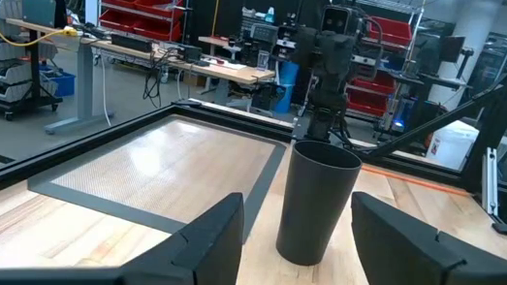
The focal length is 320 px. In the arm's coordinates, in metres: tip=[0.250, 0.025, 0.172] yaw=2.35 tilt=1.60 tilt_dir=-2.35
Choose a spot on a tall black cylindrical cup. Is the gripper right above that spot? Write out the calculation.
Tall black cylindrical cup: at (316, 202)
Spot straight below the gripper: below the image
Offset right in the image ≈ 0.057 m
Offset up in the image ≈ 0.196 m
Image right, in the arm's axes = (cos(yaw), sin(yaw)) = (cos(2.35), sin(2.35)) = (-0.703, 0.711)
Image up, in the arm's axes = (-sin(yaw), cos(yaw)) = (-0.711, -0.703)
Move = offset right * image right + offset up * image up = 0.057 * (-0.703, 0.711) + 0.196 * (-0.711, -0.703) = (-0.179, -0.097) m
Target = tip + move = (0.250, 0.025) + (-0.179, -0.097) = (0.071, -0.072) m
Distance to move = sqrt((-0.179)^2 + (-0.097)^2) = 0.204 m
Lined up (within 0.02 m)? 0.204 >= 0.02, so no
